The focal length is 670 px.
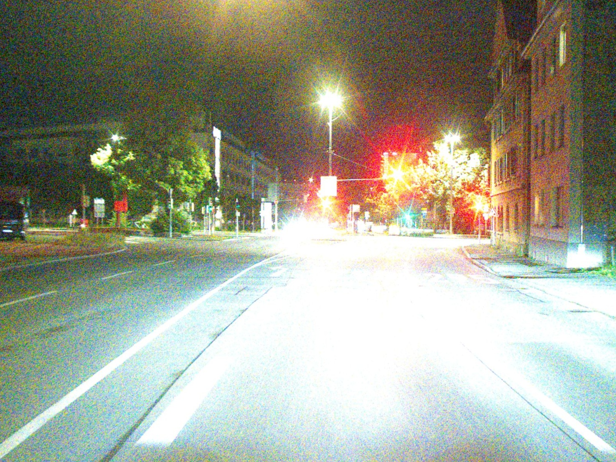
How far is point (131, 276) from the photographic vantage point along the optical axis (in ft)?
60.8

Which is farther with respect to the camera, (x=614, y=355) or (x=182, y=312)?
(x=182, y=312)

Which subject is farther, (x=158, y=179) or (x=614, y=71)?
(x=158, y=179)

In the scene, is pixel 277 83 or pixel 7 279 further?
pixel 277 83

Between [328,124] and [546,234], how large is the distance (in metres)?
35.6

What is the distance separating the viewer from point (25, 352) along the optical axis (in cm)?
794

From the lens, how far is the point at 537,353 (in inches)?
331

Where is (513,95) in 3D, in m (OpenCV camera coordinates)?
(12.78, -8.01, 41.41)

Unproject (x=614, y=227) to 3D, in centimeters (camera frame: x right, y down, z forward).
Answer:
(1171, -14, 2534)

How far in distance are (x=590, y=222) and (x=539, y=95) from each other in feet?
29.1

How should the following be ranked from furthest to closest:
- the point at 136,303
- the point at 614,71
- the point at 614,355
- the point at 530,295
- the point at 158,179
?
the point at 158,179 > the point at 614,71 > the point at 530,295 > the point at 136,303 > the point at 614,355

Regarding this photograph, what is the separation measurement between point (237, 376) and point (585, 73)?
2277cm

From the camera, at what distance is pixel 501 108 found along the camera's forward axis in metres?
47.3

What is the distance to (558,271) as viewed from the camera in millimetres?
23195

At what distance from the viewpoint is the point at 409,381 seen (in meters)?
6.81

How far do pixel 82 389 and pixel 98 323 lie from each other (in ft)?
13.8

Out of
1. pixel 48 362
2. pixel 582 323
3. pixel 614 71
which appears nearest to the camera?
pixel 48 362

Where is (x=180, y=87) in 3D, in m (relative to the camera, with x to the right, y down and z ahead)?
(-12.56, -13.47, 66.38)

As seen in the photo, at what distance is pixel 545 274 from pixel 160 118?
4740 cm

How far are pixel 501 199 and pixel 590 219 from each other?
22450 millimetres

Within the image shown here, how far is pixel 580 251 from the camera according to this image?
25.5 metres

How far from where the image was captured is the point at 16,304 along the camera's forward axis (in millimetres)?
12074

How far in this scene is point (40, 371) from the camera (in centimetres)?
700
